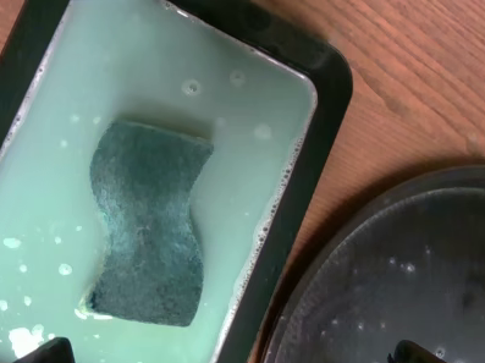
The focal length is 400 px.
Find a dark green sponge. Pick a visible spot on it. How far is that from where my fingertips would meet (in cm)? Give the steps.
Where the fingertips would meet: at (228, 361), depth: about 9.5 cm
Dark green sponge: at (149, 159), depth: about 22.7 cm
Ahead = object depth - fingertip depth = 22.7 - 9.5 = 13.2 cm
Right of the fingertips: about -4.6 cm
Down from the fingertips: about -6.9 cm
Distance = sqrt(ahead^2 + right^2 + down^2) = sqrt(13.2^2 + (-4.6)^2 + (-6.9)^2) = 15.6 cm
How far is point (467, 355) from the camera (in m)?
0.32
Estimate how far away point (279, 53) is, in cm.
26.3
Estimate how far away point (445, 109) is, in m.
0.31
